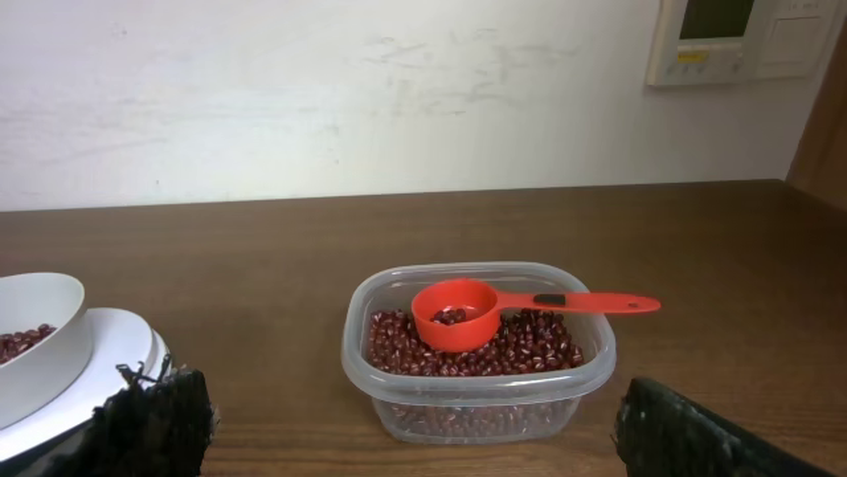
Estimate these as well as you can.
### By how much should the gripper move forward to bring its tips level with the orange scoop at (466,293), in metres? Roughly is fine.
0.19

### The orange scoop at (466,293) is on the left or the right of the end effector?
right

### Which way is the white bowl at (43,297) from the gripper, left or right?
left

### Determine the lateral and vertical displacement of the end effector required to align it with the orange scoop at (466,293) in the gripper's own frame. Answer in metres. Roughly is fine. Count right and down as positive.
(0.03, 0.09)

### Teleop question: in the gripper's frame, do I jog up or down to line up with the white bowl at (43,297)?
down

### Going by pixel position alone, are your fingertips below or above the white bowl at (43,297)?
below

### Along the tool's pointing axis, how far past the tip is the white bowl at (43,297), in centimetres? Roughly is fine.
19

